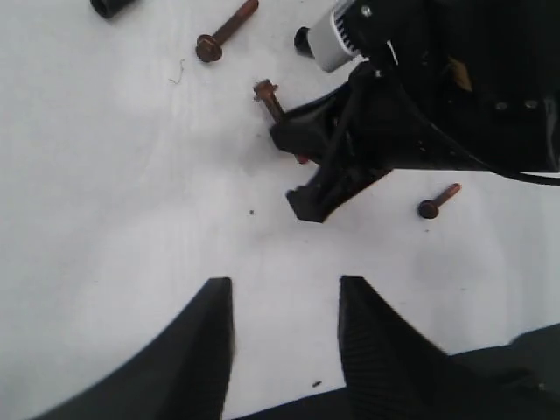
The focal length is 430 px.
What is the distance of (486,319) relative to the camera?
1.615 ft

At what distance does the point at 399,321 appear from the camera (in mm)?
91

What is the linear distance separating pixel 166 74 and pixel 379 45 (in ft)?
0.558

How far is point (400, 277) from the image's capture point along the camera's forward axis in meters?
0.416

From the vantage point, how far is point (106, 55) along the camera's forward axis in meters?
0.278

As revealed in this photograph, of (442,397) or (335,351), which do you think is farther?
(335,351)

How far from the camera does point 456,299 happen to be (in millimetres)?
464

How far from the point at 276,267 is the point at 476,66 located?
21.4 centimetres

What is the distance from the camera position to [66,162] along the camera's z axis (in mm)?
258

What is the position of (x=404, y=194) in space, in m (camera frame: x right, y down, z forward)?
(0.124, 0.004, 0.432)

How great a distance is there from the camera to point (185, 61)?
1.013 feet

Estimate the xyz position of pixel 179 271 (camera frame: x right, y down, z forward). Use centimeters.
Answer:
(-6.8, 5.4, 29.0)

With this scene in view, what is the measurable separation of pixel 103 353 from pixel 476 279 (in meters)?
0.398

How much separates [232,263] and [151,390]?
9.75 inches

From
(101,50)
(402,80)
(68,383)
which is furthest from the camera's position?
(101,50)

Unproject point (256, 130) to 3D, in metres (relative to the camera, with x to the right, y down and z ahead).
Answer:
(-0.019, -0.047, 0.337)

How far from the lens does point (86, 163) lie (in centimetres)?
26.4

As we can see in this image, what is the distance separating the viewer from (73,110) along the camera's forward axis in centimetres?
26.3

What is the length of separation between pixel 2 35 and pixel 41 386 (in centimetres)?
19.7

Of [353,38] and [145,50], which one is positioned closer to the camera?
[353,38]

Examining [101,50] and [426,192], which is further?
[426,192]

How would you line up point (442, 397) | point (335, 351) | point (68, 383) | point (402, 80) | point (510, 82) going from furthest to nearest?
1. point (335, 351)
2. point (68, 383)
3. point (402, 80)
4. point (510, 82)
5. point (442, 397)

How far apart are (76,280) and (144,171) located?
77mm
